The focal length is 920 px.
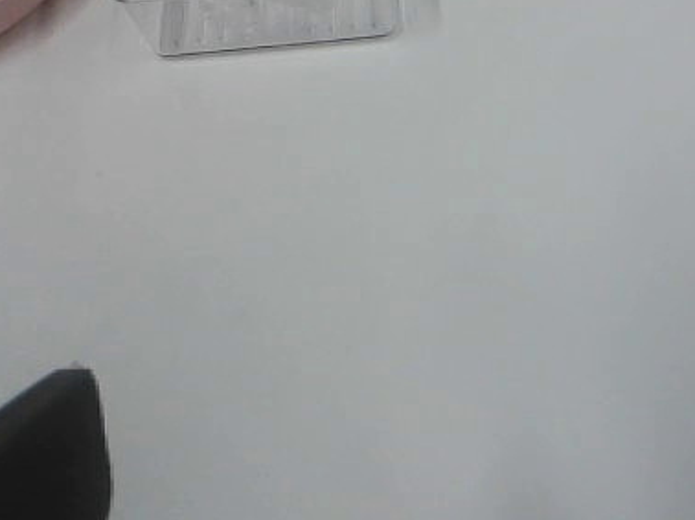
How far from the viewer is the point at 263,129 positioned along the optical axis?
1.380ft

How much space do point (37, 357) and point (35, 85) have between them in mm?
145

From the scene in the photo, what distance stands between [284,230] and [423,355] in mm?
83

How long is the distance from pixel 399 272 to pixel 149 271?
0.340 feet

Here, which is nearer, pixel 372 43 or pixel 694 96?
pixel 694 96

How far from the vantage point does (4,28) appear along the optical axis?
45.8 cm

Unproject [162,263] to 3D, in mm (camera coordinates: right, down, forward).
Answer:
(-76, 1, 391)

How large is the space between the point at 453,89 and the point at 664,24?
0.107m

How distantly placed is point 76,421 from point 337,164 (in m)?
0.299

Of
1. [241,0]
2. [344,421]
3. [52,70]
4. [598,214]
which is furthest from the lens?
[52,70]

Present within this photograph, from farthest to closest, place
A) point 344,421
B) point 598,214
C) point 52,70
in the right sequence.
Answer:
point 52,70, point 598,214, point 344,421

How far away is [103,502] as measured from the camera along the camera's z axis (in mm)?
125

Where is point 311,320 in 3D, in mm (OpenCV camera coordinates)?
(-14, 24, 369)

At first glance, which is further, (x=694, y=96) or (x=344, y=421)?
(x=694, y=96)

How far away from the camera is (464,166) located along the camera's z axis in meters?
0.396

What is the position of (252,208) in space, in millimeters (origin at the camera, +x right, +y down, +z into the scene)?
(-41, -22, 399)

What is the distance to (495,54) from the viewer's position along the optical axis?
1.395 feet

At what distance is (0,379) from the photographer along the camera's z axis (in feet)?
1.230

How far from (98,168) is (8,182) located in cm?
4.0

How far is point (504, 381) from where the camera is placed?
34.6 cm

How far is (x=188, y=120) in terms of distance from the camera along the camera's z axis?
0.429 metres

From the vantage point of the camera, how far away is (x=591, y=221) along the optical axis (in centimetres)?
37.4
